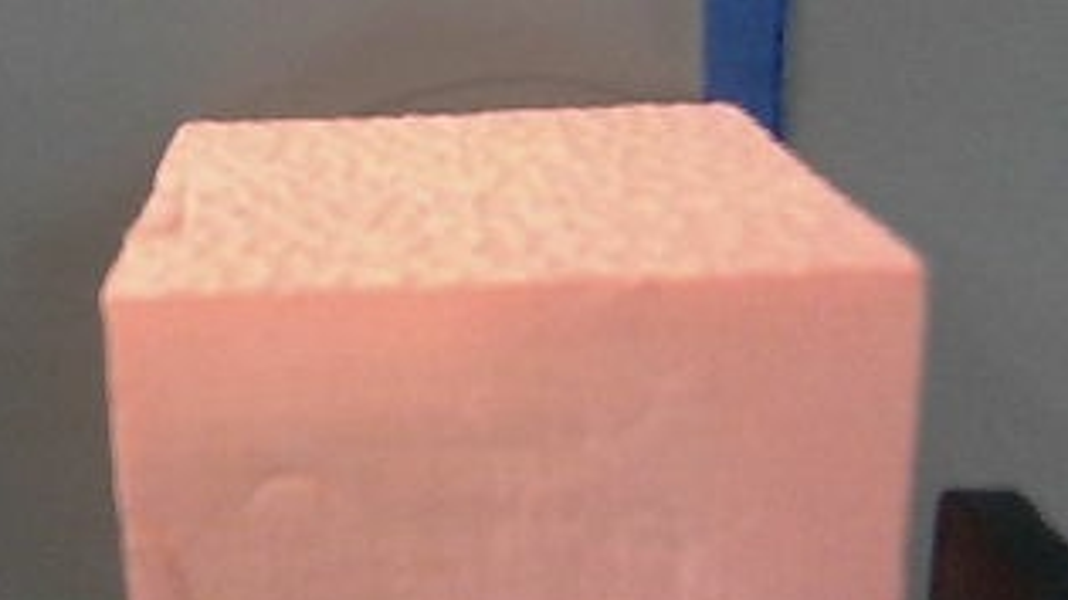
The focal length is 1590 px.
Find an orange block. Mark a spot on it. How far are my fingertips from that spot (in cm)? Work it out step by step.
Where the fingertips would meet: at (450, 539), depth ≈ 15.9 cm
Orange block: at (513, 533), depth ≈ 11.8 cm
Ahead = object depth − fingertip depth = 11.8 − 15.9 = -4.1 cm
Right of the fingertips ≈ 0.2 cm
Down from the fingertips ≈ -1.0 cm
Distance = √(ahead² + right² + down²) = √((-4.1)² + 0.2² + (-1.0)²) = 4.2 cm
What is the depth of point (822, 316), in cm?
11.5
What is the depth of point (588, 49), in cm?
17.4
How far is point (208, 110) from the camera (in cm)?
17.4
